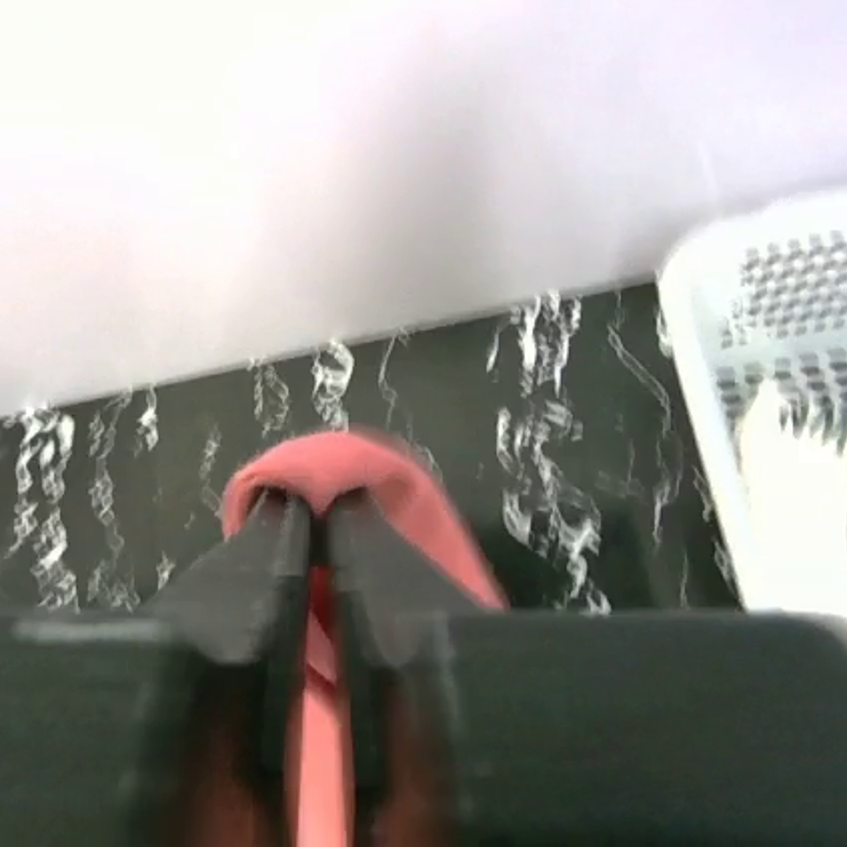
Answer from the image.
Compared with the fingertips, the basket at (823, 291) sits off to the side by 27.5cm right.
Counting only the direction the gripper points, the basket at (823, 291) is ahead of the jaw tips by 22.7cm.
